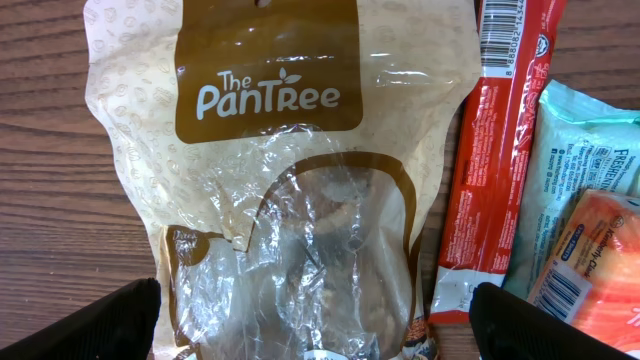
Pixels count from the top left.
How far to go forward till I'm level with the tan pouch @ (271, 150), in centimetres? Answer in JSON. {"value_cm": 4.0}
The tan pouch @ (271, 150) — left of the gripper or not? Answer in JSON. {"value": true}
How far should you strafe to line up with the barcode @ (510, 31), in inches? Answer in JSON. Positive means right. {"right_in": 2.8}
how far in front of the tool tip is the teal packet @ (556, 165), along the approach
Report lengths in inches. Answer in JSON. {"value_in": 1.4}
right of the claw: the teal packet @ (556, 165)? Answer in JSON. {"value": true}
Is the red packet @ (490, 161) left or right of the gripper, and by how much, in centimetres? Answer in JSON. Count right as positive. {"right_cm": 6.9}
